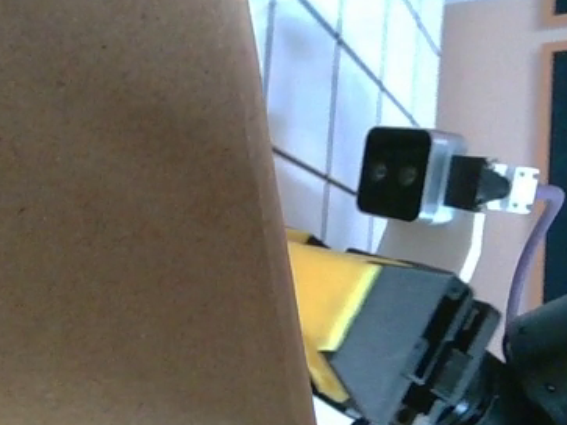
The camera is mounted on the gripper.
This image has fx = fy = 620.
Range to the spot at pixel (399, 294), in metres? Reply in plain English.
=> 0.216 m, roughly.
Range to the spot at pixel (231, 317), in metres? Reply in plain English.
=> 0.092 m, roughly.
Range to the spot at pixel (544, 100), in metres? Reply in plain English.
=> 0.739 m, roughly.
